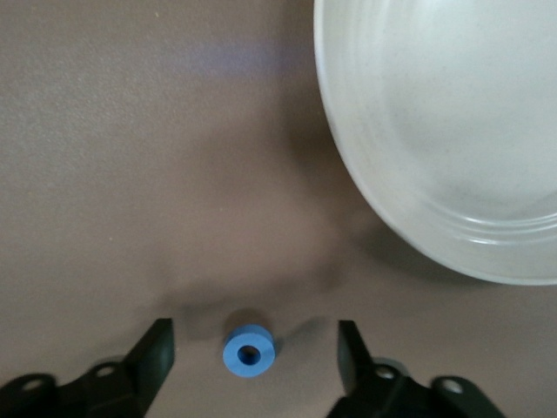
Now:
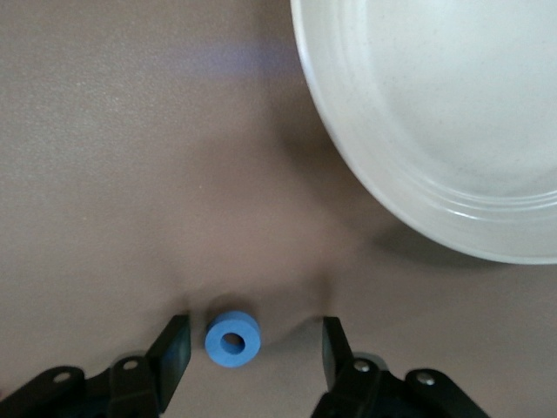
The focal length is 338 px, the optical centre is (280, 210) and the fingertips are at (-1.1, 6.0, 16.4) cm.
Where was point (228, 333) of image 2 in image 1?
[245, 345]
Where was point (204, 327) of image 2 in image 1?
[221, 340]
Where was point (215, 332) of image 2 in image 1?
[232, 345]
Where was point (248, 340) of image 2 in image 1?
[263, 352]
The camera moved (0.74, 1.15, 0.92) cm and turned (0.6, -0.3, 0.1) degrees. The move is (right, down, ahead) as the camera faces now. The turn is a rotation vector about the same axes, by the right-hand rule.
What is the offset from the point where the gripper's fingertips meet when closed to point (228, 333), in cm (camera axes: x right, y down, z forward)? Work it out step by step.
Same point in image 1: (245, 345)
Lens distortion: small
Without the rotation = (245, 345) rotated by (-0.6, 0.3, -0.1) degrees = (247, 349)
Disparity in x = 247 - 228 = 19 px
Pixels from centre = 247 - 280 = -33 px
Depth = (focal length * move right - pixels from centre * move ahead) / disparity = (338 * 0.74 - (-33) * 0.92) / 19 = (250.12 - (-30.36)) / 19 = 280.48 / 19 = 14.8 cm
Right of the camera = (x - centre x) * depth / focal length = (228 - 280) * 14.8 / 338 = -2.3 cm
Down from the camera = (y - centre y) * depth / focal length = (333 - 210) * 14.8 / 338 = 5.4 cm
Offset = (right, down, depth) - fingertips = (-2.3, 5.4, 14.8) - (-1.1, 6.0, 16.4) = (-1.2, -0.6, -1.6) cm
Would the fingertips close on that exact spot? yes
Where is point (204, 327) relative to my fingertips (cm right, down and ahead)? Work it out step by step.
Same point in image 1: (221, 340)
Lens distortion: small
Without the rotation = (221, 340) rotated by (-0.6, 0.3, -0.1) degrees = (223, 344)
Disparity in x = 223 - 204 = 19 px
Pixels from centre = 223 - 280 = -57 px
Depth = (focal length * move right - pixels from centre * move ahead) / disparity = (338 * 0.74 - (-57) * 0.92) / 19 = (250.12 - (-52.44)) / 19 = 302.56 / 19 = 15.9 cm
Right of the camera = (x - centre x) * depth / focal length = (204 - 280) * 15.9 / 338 = -3.6 cm
Down from the camera = (y - centre y) * depth / focal length = (327 - 210) * 15.9 / 338 = 5.5 cm
Offset = (right, down, depth) - fingertips = (-3.6, 5.5, 15.9) - (-1.1, 6.0, 16.4) = (-2.5, -0.5, -0.5) cm
Would the fingertips close on that exact spot? maybe
